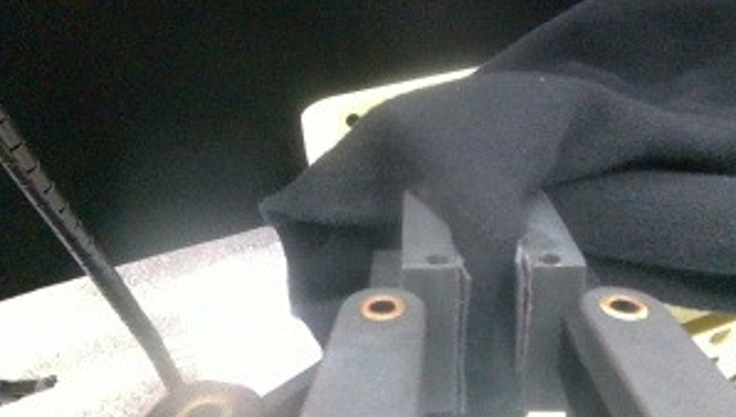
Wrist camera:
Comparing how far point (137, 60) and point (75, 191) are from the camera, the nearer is point (137, 60).
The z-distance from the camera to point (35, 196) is 11.6 inches.
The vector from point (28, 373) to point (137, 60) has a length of 29.7 inches.
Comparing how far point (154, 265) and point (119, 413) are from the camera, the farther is point (154, 265).
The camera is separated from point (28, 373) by 49.8 inches.
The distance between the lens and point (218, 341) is 48.5 inches.
